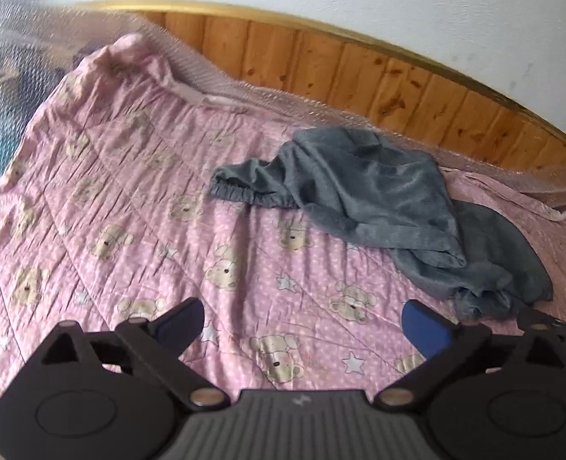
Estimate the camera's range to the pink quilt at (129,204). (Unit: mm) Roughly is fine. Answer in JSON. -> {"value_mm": 435}
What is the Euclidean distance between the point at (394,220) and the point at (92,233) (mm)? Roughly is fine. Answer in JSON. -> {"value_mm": 433}
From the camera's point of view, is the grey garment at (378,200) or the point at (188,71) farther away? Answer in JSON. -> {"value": "point at (188,71)"}
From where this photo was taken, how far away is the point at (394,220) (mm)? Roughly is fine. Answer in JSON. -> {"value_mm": 452}
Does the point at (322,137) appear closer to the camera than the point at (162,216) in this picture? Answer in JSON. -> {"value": false}
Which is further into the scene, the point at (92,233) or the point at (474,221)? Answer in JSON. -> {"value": "point at (474,221)"}
